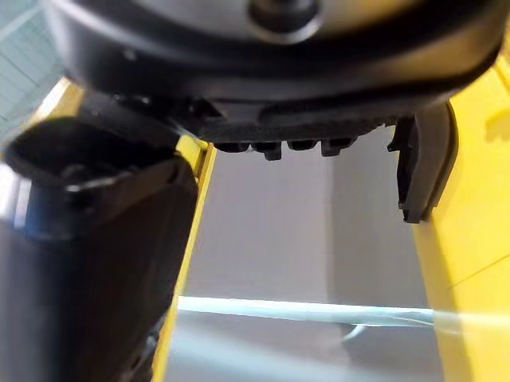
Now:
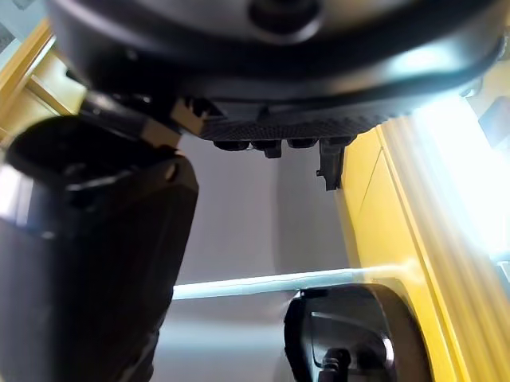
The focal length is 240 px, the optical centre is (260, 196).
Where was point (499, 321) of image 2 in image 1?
out of view
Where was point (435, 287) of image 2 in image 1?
out of view
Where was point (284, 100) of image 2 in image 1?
on the gripper
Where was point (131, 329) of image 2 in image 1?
on the gripper
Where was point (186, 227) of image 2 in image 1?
on the gripper
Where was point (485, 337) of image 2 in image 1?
out of view
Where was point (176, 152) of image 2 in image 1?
on the gripper
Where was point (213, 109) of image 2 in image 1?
on the gripper
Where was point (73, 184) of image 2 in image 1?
on the gripper
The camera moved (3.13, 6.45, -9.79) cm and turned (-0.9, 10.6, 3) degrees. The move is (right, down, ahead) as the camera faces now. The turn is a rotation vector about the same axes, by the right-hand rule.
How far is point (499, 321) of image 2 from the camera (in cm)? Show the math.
In image 1: out of view, so can't triangulate
Estimated depth ~ 14.5 cm
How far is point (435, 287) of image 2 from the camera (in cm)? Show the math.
In image 1: out of view, so can't triangulate
Estimated depth ~ 16.3 cm
